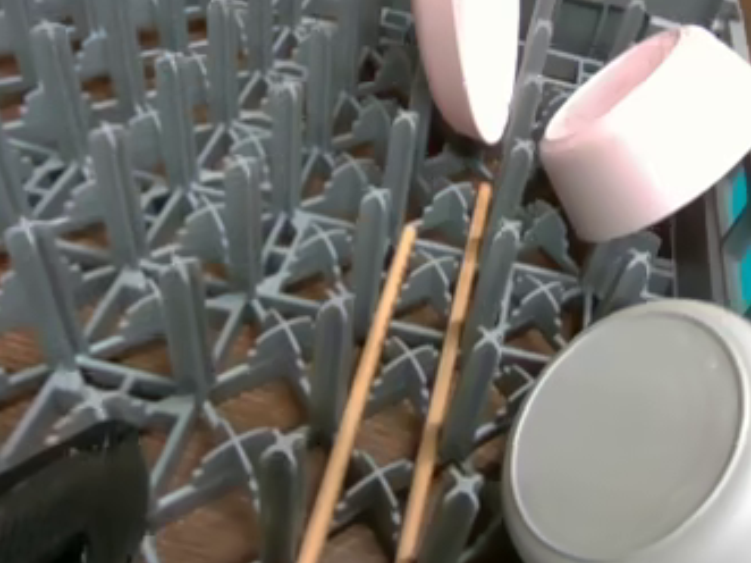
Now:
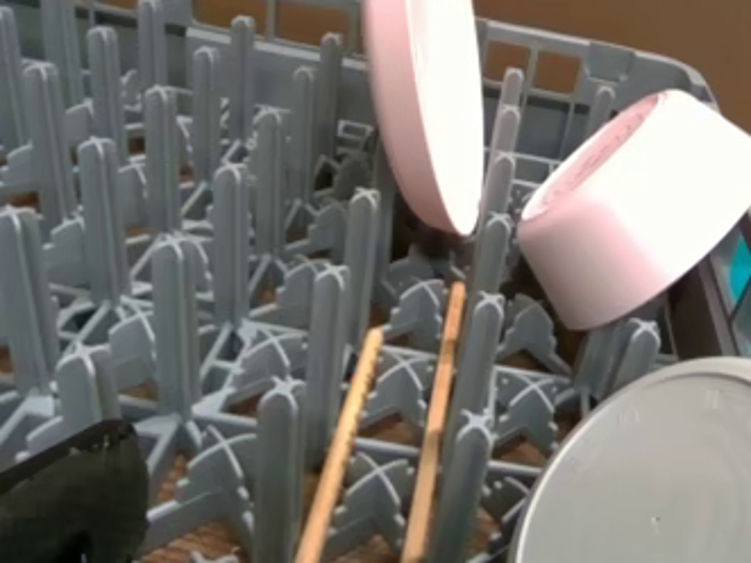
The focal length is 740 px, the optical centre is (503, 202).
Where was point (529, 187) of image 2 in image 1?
[559, 88]
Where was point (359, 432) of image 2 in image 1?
[394, 316]
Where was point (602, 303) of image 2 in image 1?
[610, 222]
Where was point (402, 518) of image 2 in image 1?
[427, 393]
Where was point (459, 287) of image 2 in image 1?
[485, 188]
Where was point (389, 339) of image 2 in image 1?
[421, 232]
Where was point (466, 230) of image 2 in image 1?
[493, 139]
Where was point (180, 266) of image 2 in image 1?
[248, 182]
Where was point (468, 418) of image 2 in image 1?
[482, 334]
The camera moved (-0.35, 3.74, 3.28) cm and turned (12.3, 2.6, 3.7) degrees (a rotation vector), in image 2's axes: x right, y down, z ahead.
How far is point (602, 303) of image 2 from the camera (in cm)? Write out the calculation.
Same point in image 1: (610, 222)
Lens distortion: small
With the camera's turn undone = (610, 222) rotated by (-12.3, -2.6, -3.7) degrees = (585, 378)
Parallax in y = 378 - 303 = 75 px
Pixels from centre = 378 - 202 = 176 px
Depth = (focal length × move down - pixels from centre × move ahead) / parallax = (740 × 3.74 - 176 × 3.28) / 75 = (2767.6 - 577.28) / 75 = 2190.32 / 75 = 29.2 cm
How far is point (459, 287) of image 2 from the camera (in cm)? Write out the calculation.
Same point in image 1: (485, 188)
Lens distortion: small
With the camera's turn undone = (485, 188) rotated by (-12.3, -2.6, -3.7) degrees = (455, 351)
Parallax in y = 351 - 287 = 64 px
Pixels from centre = 351 - 202 = 149 px
Depth = (focal length × move down - pixels from centre × move ahead) / parallax = (740 × 3.74 - 149 × 3.28) / 64 = (2767.6 - 488.72) / 64 = 2278.88 / 64 = 35.6 cm
